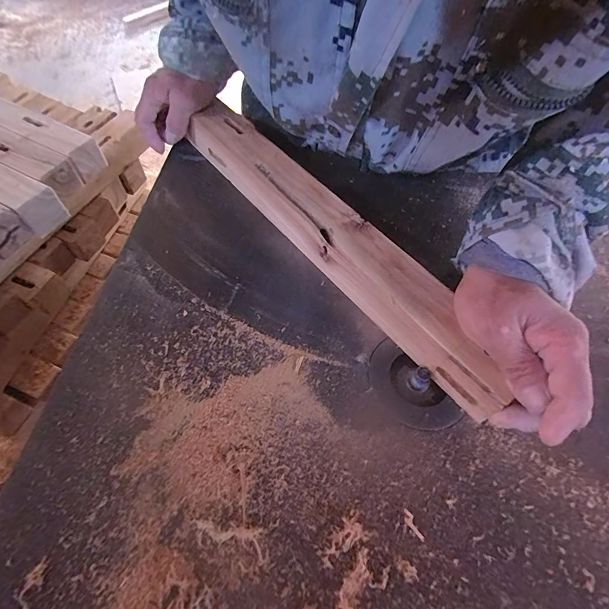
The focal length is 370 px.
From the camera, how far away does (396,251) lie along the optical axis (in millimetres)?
342

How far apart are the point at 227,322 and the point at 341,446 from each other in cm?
15.3

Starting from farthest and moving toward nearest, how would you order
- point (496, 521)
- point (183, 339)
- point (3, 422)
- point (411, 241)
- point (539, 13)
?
point (3, 422) > point (411, 241) > point (183, 339) > point (496, 521) > point (539, 13)

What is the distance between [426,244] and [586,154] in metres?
0.172

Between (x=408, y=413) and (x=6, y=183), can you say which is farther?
(x=6, y=183)

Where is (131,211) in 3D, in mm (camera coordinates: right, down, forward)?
(-335, -180, 718)

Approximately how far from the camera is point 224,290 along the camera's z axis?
0.375 metres

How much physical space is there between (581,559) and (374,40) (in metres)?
0.371

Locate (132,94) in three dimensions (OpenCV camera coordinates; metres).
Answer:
(-0.968, -1.181, 2.082)

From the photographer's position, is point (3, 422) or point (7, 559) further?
point (3, 422)

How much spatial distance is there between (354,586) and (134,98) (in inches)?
98.05

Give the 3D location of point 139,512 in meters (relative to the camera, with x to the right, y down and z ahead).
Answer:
(-0.119, 0.150, 0.268)

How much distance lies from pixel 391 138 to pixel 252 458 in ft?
0.947

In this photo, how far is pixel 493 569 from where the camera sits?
255 millimetres

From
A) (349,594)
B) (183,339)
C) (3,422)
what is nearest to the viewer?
(349,594)

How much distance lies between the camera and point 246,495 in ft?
0.900

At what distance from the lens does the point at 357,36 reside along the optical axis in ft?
0.750

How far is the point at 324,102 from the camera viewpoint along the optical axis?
12.02 inches

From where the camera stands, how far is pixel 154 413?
0.306 m

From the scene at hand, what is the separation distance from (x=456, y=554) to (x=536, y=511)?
7.1 cm

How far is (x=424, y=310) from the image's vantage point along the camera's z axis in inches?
12.15

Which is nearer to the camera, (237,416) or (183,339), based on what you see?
(237,416)

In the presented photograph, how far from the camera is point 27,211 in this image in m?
0.453
